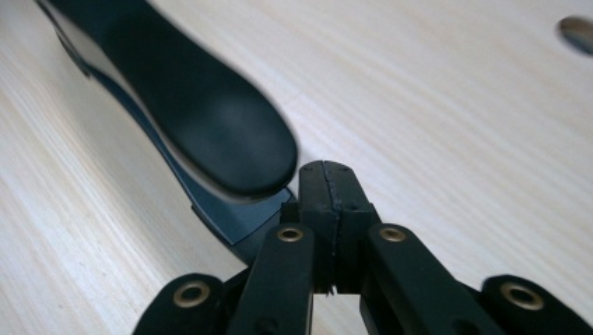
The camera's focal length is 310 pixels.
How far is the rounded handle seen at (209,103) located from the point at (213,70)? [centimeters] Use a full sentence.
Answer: The rounded handle seen at (209,103) and the point at (213,70) sit about 1.5 cm from each other.
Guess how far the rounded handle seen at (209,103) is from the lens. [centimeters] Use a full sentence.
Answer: The depth of the rounded handle seen at (209,103) is 10.3 cm.
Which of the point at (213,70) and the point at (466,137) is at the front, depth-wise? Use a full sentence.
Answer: Comparing how far the point at (213,70) and the point at (466,137) are from the camera, the nearer is the point at (213,70).
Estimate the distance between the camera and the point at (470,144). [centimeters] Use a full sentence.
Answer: The distance from the camera to the point at (470,144) is 21.1 cm.
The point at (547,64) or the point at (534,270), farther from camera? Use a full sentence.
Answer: Of the point at (547,64) and the point at (534,270), the one farther from the camera is the point at (547,64).
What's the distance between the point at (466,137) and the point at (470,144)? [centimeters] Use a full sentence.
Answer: The point at (470,144) lies at a distance from the point at (466,137) of about 0.6 cm.
